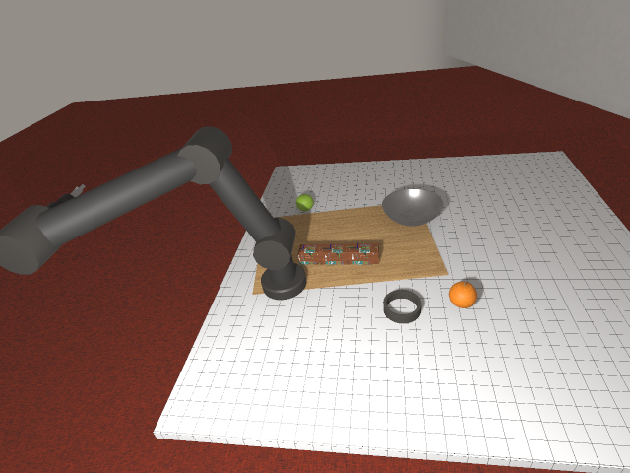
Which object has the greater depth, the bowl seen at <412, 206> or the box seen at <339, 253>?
the bowl
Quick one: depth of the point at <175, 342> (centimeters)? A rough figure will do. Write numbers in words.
one hundred ninety-two centimetres
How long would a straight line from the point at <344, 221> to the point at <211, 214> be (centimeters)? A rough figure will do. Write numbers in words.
one hundred seventy-five centimetres
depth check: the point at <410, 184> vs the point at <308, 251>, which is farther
the point at <410, 184>
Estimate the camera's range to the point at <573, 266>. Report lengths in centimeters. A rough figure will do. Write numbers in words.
one hundred two centimetres
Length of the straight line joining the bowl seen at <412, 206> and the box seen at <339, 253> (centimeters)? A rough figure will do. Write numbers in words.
thirty-six centimetres
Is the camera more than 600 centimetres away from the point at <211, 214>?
no
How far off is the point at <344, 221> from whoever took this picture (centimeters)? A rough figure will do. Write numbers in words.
one hundred thirty-one centimetres
